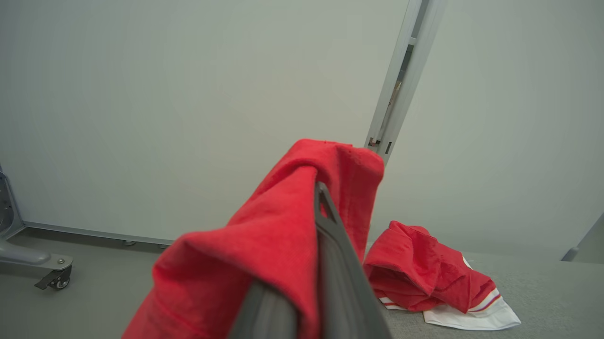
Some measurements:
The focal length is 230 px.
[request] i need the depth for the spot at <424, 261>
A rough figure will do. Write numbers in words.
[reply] two hundred ninety-four millimetres
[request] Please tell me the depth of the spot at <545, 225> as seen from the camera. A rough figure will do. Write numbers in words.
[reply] seven hundred ninety-one millimetres
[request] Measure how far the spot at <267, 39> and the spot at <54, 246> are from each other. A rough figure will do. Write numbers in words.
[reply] eight hundred seventy-six millimetres
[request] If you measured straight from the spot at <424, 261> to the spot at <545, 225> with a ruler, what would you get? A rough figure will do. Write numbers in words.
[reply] eight hundred eighty millimetres
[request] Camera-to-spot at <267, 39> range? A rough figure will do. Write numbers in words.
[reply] five hundred eleven millimetres
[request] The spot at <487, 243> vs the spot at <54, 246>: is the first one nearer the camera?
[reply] no
